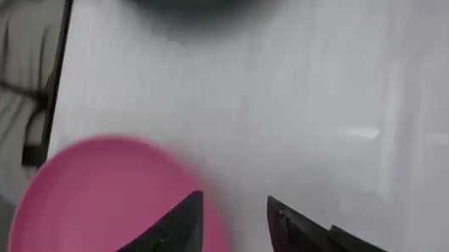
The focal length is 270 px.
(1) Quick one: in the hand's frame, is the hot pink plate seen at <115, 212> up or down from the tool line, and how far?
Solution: 0.080 meters down
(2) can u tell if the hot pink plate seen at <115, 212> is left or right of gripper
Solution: left
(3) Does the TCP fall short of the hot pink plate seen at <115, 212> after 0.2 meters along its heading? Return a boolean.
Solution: false
